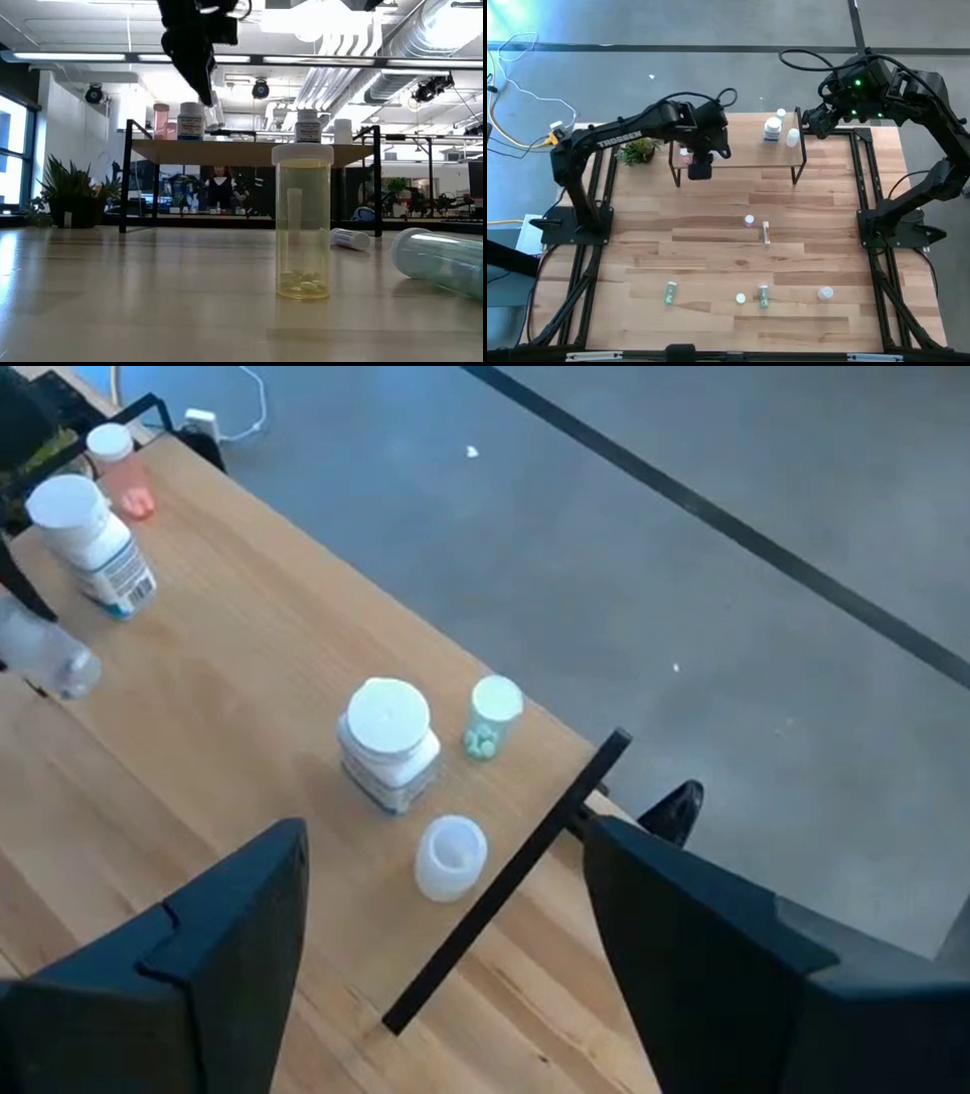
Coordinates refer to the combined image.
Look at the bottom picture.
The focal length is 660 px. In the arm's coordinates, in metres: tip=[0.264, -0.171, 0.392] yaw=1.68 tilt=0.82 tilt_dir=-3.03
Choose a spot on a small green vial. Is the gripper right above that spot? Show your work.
Small green vial: at (494, 716)
Going straight down, the gripper lands at: (419, 980)
Gap right in the picture ≈ 0.039 m
Gap up in the picture ≈ 0.126 m
Picture right, in the arm's axes = (cos(yaw), sin(yaw)) = (cos(1.68), sin(1.68)) = (-0.109, 0.994)
Picture up, in the arm's axes = (-sin(yaw), cos(yaw)) = (-0.994, -0.109)
Move = gap right × picture right + gap up × picture up = 0.039 × (-0.109, 0.994) + 0.126 × (-0.994, -0.109) = (-0.129, 0.025) m
Target = tip + move = (0.264, -0.171) + (-0.129, 0.025) = (0.135, -0.146) m
Length of the move = √((-0.129)² + 0.025²) = 0.131 m
Lined up (within 0.02 m)? 0.131 ≥ 0.02, so no
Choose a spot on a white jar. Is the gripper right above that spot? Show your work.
White jar: at (386, 745)
Going straight down, the gripper lands at: (419, 980)
Gap right in the picture ≈ -0.015 m
Gap up in the picture ≈ 0.098 m
Picture right, in the arm's axes = (cos(yaw), sin(yaw)) = (cos(1.68), sin(1.68)) = (-0.109, 0.994)
Picture up, in the arm's axes = (-sin(yaw), cos(yaw)) = (-0.994, -0.109)
Move = gap right × picture right + gap up × picture up = -0.015 × (-0.109, 0.994) + 0.098 × (-0.994, -0.109) = (-0.096, -0.026) m
Target = tip + move = (0.264, -0.171) + (-0.096, -0.026) = (0.168, -0.197) m
Length of the move = √((-0.096)² + (-0.026)²) = 0.099 m
Lined up (within 0.02 m)? 0.099 ≥ 0.02, so no
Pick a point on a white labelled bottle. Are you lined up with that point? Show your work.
White labelled bottle: at (96, 536)
Going straight down, the gripper lands at: (419, 980)
Gap right in the picture ≈ -0.183 m
Gap up in the picture ≈ 0.230 m
Picture right, in the arm's axes = (cos(yaw), sin(yaw)) = (cos(1.68), sin(1.68)) = (-0.109, 0.994)
Picture up, in the arm's axes = (-sin(yaw), cos(yaw)) = (-0.994, -0.109)
Move = gap right × picture right + gap up × picture up = -0.183 × (-0.109, 0.994) + 0.230 × (-0.994, -0.109) = (-0.209, -0.207) m
Target = tip + move = (0.264, -0.171) + (-0.209, -0.207) = (0.055, -0.378) m
Length of the move = √((-0.209)² + (-0.207)²) = 0.294 m
Lined up (within 0.02 m)? 0.294 ≥ 0.02, so no
